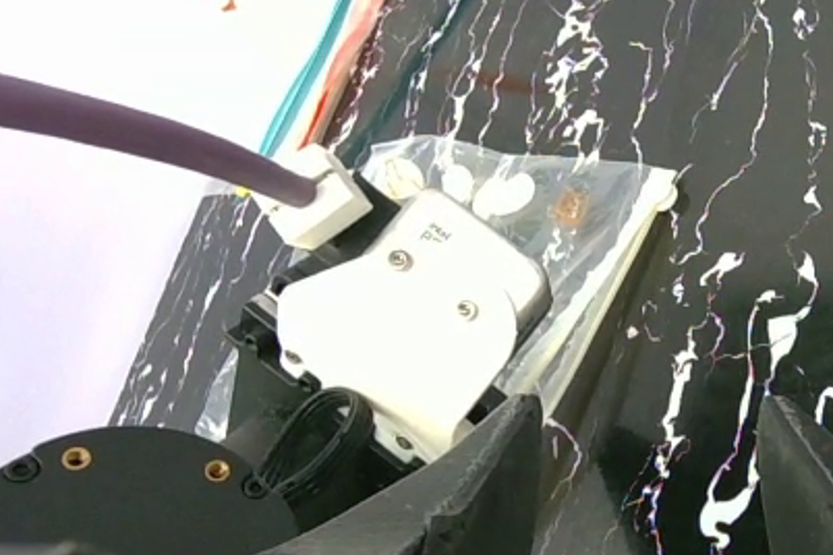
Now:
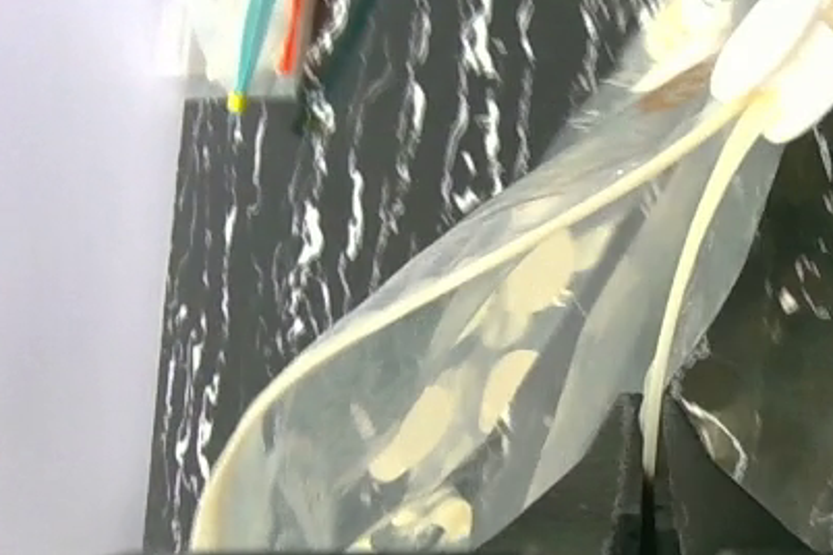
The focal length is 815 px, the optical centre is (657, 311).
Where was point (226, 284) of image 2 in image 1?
[193, 344]
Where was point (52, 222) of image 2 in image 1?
[56, 277]
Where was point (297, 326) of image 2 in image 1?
hidden
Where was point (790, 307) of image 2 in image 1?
[633, 340]
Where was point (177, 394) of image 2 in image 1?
hidden
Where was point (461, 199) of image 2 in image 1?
hidden
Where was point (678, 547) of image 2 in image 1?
on the gripper
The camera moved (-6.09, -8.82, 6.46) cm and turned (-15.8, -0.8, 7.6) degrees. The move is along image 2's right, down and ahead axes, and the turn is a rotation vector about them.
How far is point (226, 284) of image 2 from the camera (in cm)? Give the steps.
In image 1: (193, 344)
Lens distortion: small
With the camera's turn undone = (193, 344) rotated by (15.8, 0.8, -7.6) degrees = (194, 179)
Disparity in y = 179 − 284 = -105 px
Pixels from centre = 179 − 311 = -132 px
Depth = (focal length × move down − pixels from centre × move ahead) ÷ disparity = (815 × (-8.82) − (-132) × 6.46) ÷ (-105) = (-7188.3 − (-852.72)) ÷ (-105) = -6335.58 ÷ (-105) = 60.3 cm
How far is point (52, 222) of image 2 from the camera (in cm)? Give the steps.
In image 1: (56, 277)
Lens distortion: too large to triangulate
Depth by eye ≈ 66.1 cm
